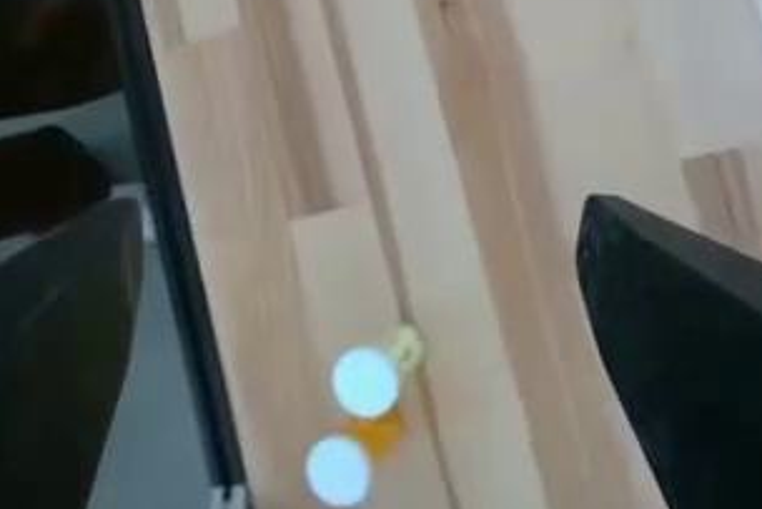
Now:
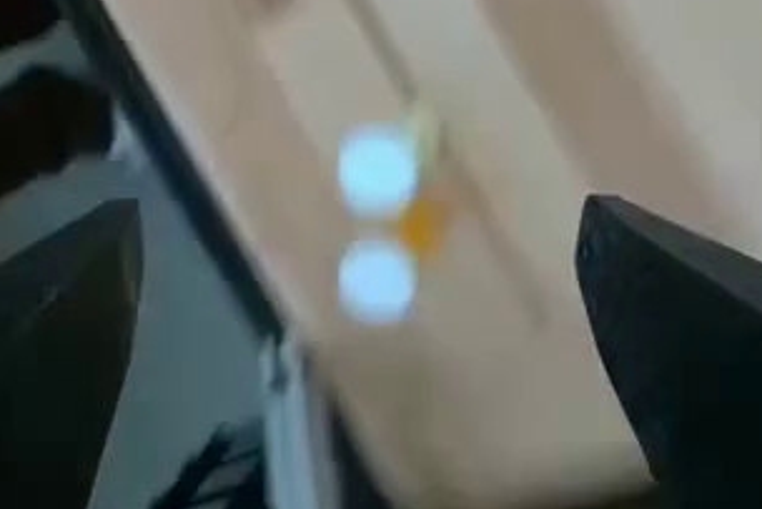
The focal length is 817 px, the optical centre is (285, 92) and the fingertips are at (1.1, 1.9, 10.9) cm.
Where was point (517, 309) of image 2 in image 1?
out of view
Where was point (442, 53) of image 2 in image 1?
[439, 290]
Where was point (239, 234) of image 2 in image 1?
[225, 383]
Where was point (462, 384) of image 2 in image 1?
out of view
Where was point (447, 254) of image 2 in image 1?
[400, 463]
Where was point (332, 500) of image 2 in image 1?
out of view
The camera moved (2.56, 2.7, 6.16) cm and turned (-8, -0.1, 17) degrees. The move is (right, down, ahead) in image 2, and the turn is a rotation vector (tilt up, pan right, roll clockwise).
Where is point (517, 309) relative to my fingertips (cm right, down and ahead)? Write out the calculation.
In image 1: out of view, so can't triangulate
Depth ≈ 31.8 cm
Right of the camera = (x - centre x) * depth / focal length = (517 - 285) * 31.8 / 817 = 9.0 cm
Down from the camera = (y - centre y) * depth / focal length = (309 - 92) * 31.8 / 817 = 8.4 cm
Offset = (right, down, depth) - fingertips = (9.0, 8.4, 31.8) - (1.1, 1.9, 10.9) = (7.9, 6.5, 20.9) cm
Between the fingers? no
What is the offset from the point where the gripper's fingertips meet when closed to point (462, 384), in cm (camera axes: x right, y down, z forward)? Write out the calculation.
In image 1: out of view, so can't triangulate
Depth ≈ 33.4 cm
Right of the camera = (x - centre x) * depth / focal length = (462 - 285) * 33.4 / 817 = 7.2 cm
Down from the camera = (y - centre y) * depth / focal length = (384 - 92) * 33.4 / 817 = 11.9 cm
Offset = (right, down, depth) - fingertips = (7.2, 11.9, 33.4) - (1.1, 1.9, 10.9) = (6.1, 10.0, 22.5) cm
Between the fingers? no
